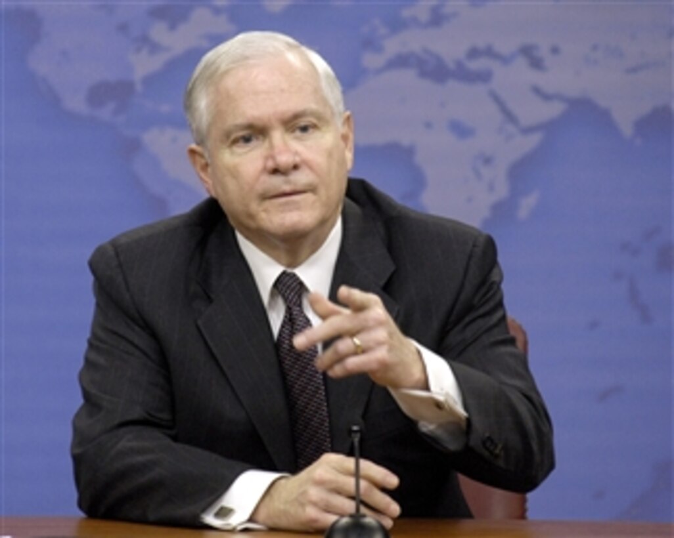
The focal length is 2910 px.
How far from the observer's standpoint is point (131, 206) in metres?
7.05

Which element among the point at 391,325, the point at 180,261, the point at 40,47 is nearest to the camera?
the point at 391,325

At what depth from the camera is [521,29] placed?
717 cm

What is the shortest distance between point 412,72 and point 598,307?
2.44ft

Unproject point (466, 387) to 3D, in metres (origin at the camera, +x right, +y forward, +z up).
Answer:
(0.20, 4.48, -0.18)

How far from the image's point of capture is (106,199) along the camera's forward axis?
23.1 ft

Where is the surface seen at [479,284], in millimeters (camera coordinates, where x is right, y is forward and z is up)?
(255, 5211, -28)

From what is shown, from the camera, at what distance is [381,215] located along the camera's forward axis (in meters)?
5.47

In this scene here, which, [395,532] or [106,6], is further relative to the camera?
[106,6]

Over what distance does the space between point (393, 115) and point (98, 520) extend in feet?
8.87

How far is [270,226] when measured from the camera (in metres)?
5.01

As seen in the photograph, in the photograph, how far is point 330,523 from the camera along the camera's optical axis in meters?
4.12

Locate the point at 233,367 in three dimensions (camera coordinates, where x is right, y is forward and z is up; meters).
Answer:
(-0.18, 4.96, -0.17)

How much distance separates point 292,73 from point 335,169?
0.18 m

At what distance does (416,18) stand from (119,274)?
205cm

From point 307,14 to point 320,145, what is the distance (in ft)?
6.89

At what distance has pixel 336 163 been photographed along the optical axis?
507cm

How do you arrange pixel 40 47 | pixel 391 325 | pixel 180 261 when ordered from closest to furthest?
pixel 391 325 → pixel 180 261 → pixel 40 47

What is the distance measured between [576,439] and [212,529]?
295 centimetres

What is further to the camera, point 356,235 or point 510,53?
point 510,53

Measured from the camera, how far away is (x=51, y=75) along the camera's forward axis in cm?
702

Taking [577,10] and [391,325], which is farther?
[577,10]

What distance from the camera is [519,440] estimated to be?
4.66 m
